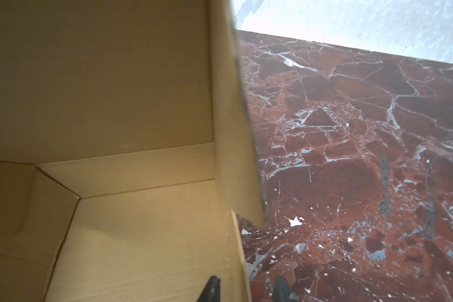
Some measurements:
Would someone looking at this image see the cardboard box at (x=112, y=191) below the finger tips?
No.
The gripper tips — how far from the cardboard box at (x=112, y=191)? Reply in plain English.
The gap is 16.0 centimeters.
